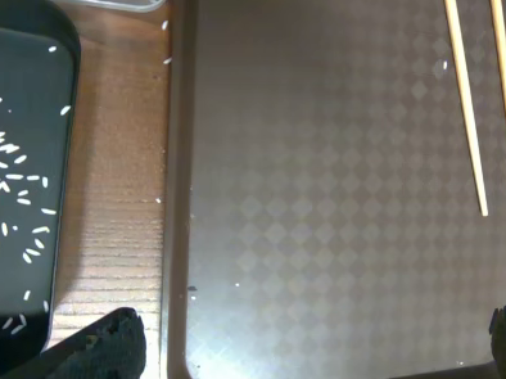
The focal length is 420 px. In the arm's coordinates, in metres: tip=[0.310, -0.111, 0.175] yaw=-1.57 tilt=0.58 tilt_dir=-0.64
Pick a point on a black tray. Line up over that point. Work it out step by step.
Black tray: pixel (10, 25)
Where the gripper would land: (209, 232)
Error right in the image ≈ -0.106 m
Error up in the image ≈ 0.115 m
Image right, in the arm's axes = (cos(yaw), sin(yaw)) = (cos(-1.57), sin(-1.57)) = (0.001, -1.000)
Image up, in the arm's axes = (-sin(yaw), cos(yaw)) = (1.000, 0.001)
Move = error right * image right + error up * image up = -0.106 * (0.001, -1.000) + 0.115 * (1.000, 0.001) = (0.115, 0.106) m
New position = tip + move = (0.310, -0.111) + (0.115, 0.106) = (0.425, -0.005) m
Length of the move = sqrt(0.115^2 + 0.106^2) = 0.156 m
Already lined up (within 0.02 m)? 0.156 >= 0.02, so no
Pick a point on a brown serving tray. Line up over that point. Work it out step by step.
Brown serving tray: pixel (342, 271)
Where the gripper would land: (209, 232)
Error right in the image ≈ 0.092 m
Error up in the image ≈ -0.031 m
Image right, in the arm's axes = (cos(yaw), sin(yaw)) = (cos(-1.57), sin(-1.57)) = (0.001, -1.000)
Image up, in the arm's axes = (-sin(yaw), cos(yaw)) = (1.000, 0.001)
Move = error right * image right + error up * image up = 0.092 * (0.001, -1.000) + (-0.031) * (1.000, 0.001) = (-0.031, -0.092) m
New position = tip + move = (0.310, -0.111) + (-0.031, -0.092) = (0.279, -0.203) m
Length of the move = sqrt((-0.031)^2 + (-0.092)^2) = 0.097 m
Already lined up (within 0.02 m)? 0.097 >= 0.02, so no
